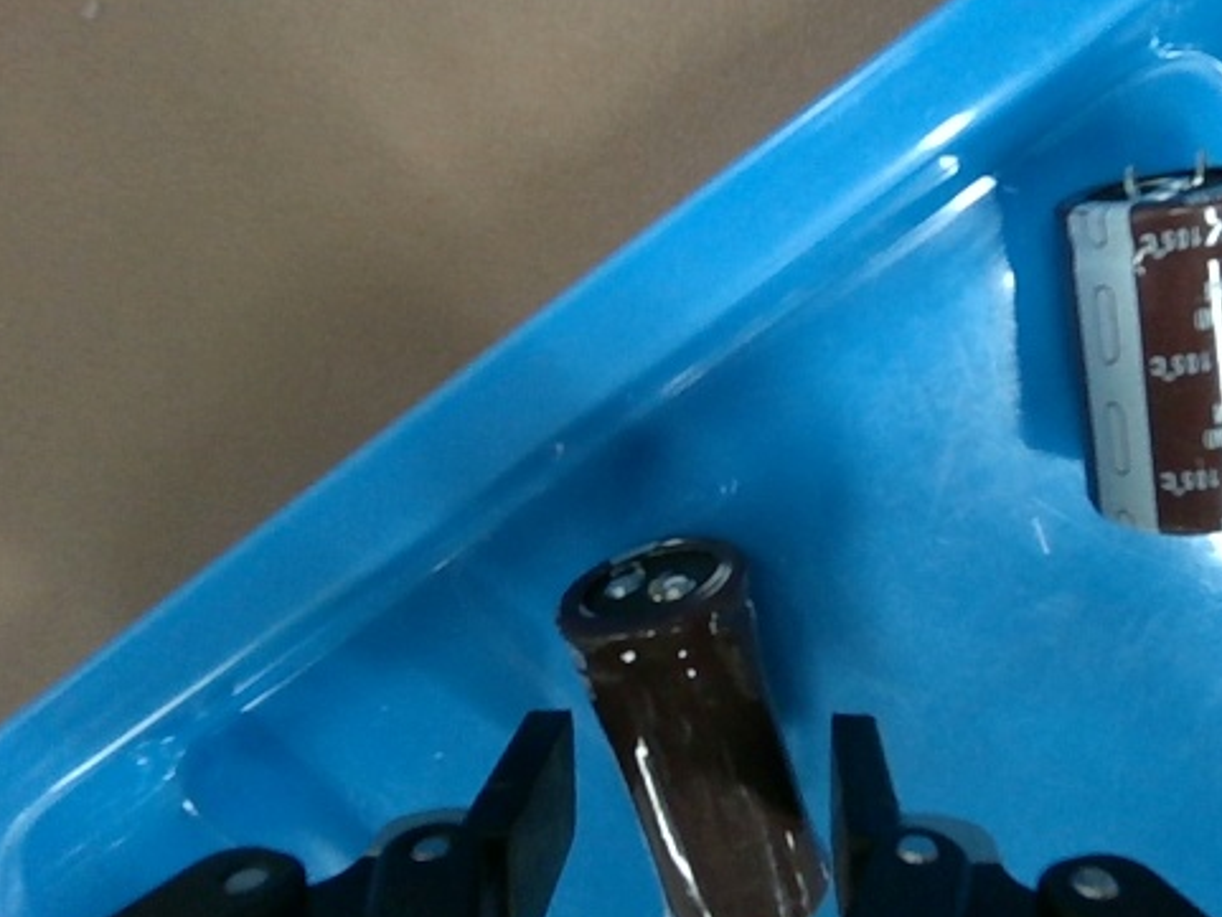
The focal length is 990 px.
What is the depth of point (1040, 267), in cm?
14.9
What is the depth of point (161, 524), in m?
0.164
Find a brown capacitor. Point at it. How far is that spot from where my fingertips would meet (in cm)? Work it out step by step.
Where the fingertips would meet: at (698, 802), depth ≈ 16.4 cm
Brown capacitor: at (702, 776), depth ≈ 14.3 cm
Ahead = object depth - fingertip depth = 14.3 - 16.4 = -2.1 cm
Right of the fingertips ≈ 0.2 cm
Down from the fingertips ≈ -1.2 cm
Total distance = √(ahead² + right² + down²) = √((-2.1)² + 0.2² + (-1.2)²) = 2.4 cm
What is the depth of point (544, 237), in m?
0.150
